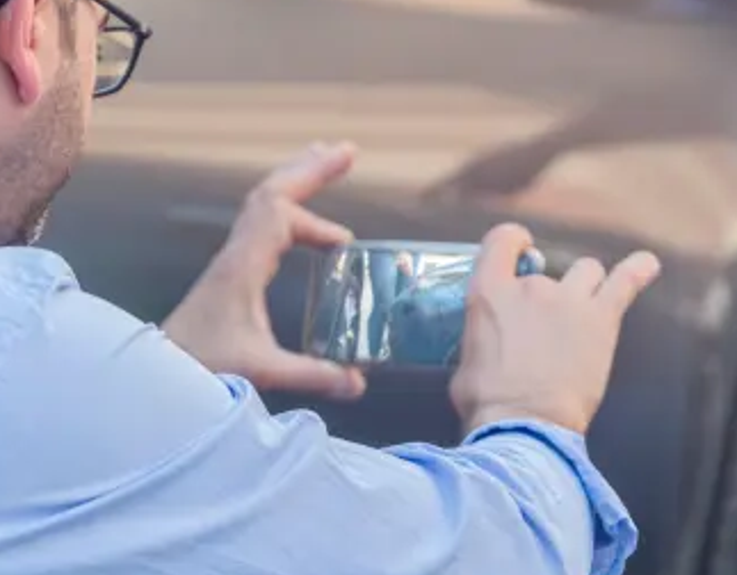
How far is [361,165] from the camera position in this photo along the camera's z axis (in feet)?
7.79

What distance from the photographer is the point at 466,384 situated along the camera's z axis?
1.61m

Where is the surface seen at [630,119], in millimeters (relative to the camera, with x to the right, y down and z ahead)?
(306, -196, 2678)

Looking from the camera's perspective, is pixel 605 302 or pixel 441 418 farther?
pixel 441 418

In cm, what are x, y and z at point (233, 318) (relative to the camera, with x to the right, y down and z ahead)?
(-12, 3, 208)

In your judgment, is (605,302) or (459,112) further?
(459,112)

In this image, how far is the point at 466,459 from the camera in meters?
1.49

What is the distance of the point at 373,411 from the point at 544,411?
77cm

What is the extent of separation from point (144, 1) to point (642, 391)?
2.55 ft

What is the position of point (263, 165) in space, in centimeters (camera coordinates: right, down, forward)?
(-10, -12, 227)

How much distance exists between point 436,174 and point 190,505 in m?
1.14

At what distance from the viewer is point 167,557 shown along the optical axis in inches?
53.2

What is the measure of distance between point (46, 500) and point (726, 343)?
1.55 m

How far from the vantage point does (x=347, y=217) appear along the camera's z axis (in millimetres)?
2350

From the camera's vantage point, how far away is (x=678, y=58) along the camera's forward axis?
2770 millimetres

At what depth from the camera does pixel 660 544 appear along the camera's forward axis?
2.66 metres

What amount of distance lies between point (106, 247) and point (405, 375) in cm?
34

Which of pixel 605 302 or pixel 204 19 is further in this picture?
pixel 204 19

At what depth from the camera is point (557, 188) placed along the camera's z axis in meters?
2.58

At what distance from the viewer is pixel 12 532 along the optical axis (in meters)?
1.31

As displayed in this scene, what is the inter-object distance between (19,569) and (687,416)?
1.48 m
